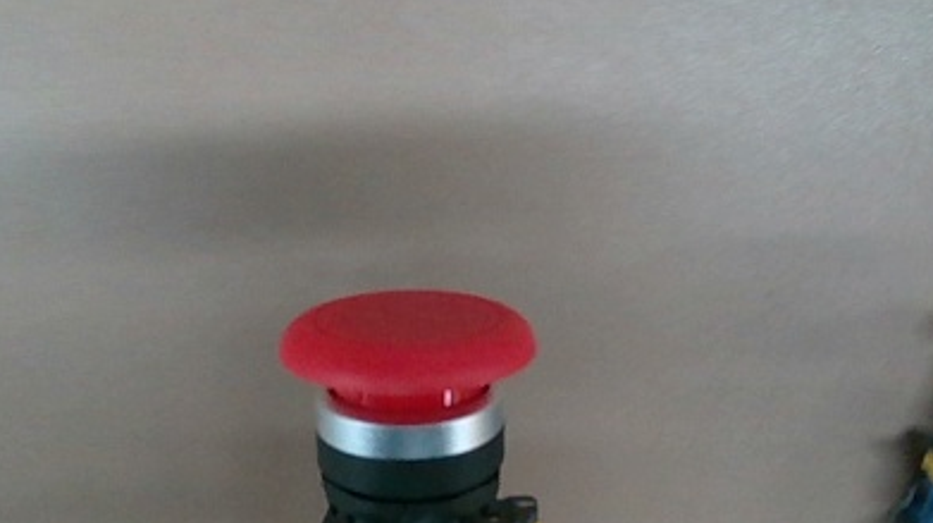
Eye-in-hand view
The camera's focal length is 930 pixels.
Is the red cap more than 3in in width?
no
